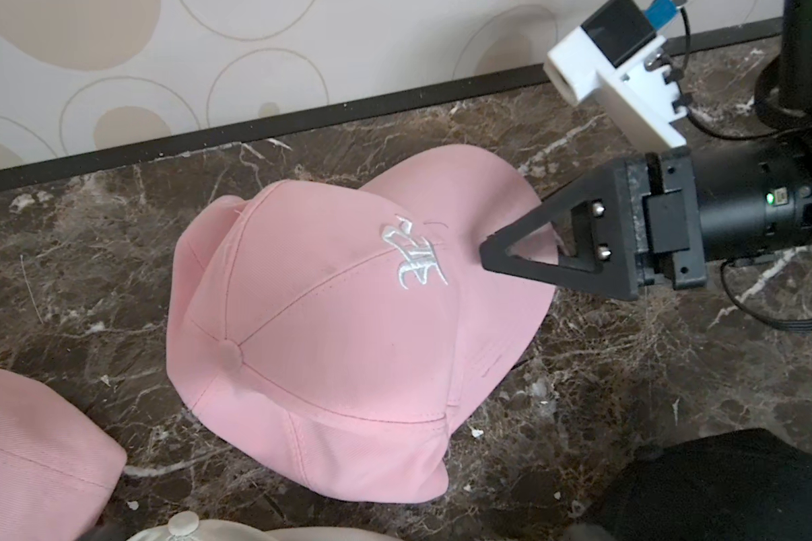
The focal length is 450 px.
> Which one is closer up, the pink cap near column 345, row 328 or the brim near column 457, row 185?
The pink cap
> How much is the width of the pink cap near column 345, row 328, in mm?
Approximately 212mm
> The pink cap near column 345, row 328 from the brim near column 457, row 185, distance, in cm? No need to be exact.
Approximately 14cm
